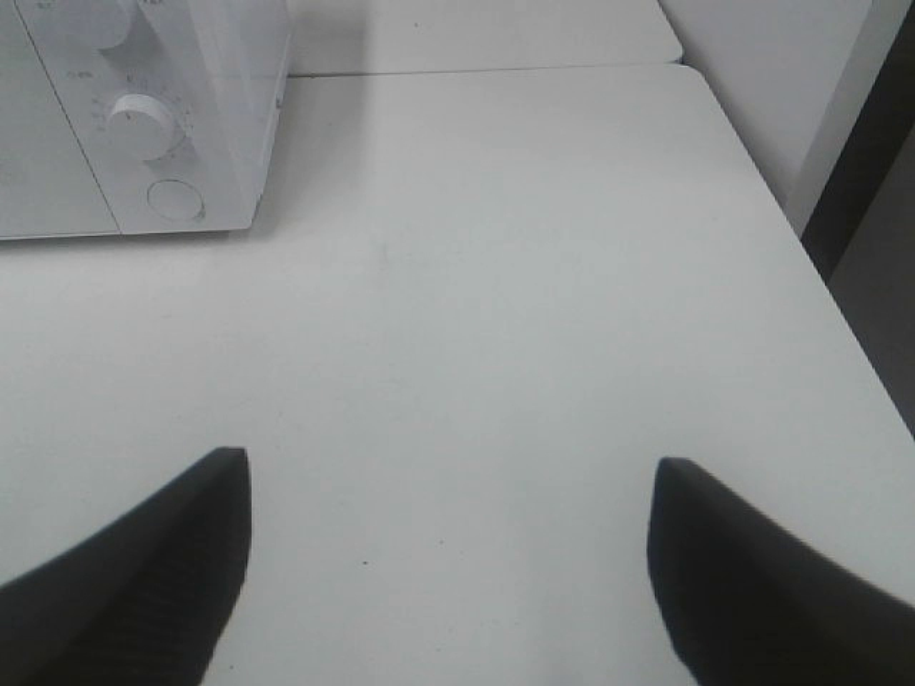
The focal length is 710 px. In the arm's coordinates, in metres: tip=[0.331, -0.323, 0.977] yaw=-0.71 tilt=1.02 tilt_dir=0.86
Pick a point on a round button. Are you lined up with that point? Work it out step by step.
Round button: at (176, 200)
Where the gripper would land if it went straight down: below the image
Offset right in the image ≈ -0.186 m
Offset up in the image ≈ 0.316 m
Image right, in the arm's axes = (cos(yaw), sin(yaw)) = (cos(-0.71), sin(-0.71)) = (0.758, -0.652)
Image up, in the arm's axes = (-sin(yaw), cos(yaw)) = (0.652, 0.758)
Move = offset right · image right + offset up · image up = -0.186 · (0.758, -0.652) + 0.316 · (0.652, 0.758) = (0.065, 0.361) m
Target = tip + move = (0.331, -0.323) + (0.065, 0.361) = (0.396, 0.038) m
Length of the move = √(0.065² + 0.361²) = 0.367 m
Lined up (within 0.02 m)? 0.367 ≥ 0.02, so no
